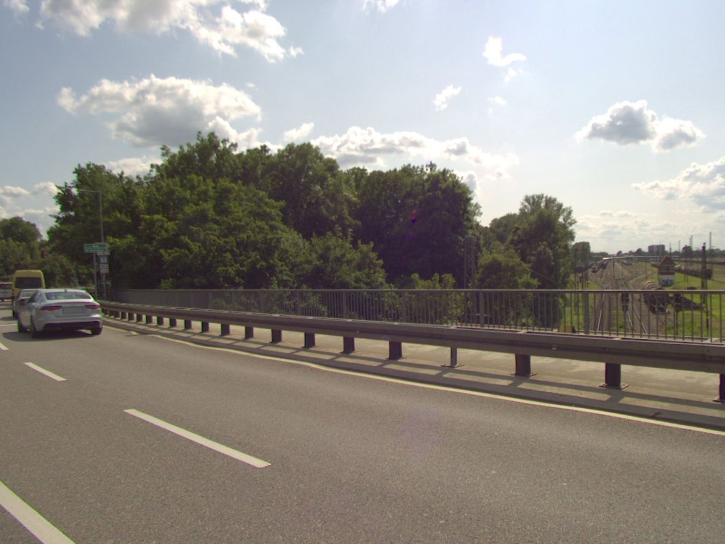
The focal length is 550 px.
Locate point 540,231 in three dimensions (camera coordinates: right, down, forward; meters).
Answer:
(24.99, -5.48, 76.12)

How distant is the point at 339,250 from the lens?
49.2m

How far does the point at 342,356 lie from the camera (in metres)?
10.6

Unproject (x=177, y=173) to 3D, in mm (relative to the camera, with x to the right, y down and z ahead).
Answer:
(-19669, -10188, 60185)

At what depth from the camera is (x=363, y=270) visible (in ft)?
168

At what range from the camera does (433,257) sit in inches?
2537

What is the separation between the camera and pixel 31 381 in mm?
9279

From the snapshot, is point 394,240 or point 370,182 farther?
point 370,182

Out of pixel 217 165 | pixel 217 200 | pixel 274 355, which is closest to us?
pixel 274 355

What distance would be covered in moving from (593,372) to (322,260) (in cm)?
4108

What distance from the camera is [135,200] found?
146ft

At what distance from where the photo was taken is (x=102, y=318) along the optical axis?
16.8m

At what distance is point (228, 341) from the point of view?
1392cm

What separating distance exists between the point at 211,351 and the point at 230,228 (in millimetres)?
29355

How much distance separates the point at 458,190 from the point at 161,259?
4052cm

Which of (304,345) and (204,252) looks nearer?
(304,345)

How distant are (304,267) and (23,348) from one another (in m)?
31.0

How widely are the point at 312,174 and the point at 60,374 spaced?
177ft

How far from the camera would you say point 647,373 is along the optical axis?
7.39 m

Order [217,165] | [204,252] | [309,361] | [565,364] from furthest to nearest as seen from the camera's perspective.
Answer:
[217,165]
[204,252]
[309,361]
[565,364]

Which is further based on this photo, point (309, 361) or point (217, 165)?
point (217, 165)

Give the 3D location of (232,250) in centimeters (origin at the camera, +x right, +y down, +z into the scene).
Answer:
(-846, -134, 3661)

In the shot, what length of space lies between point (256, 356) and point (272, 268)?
2814 centimetres
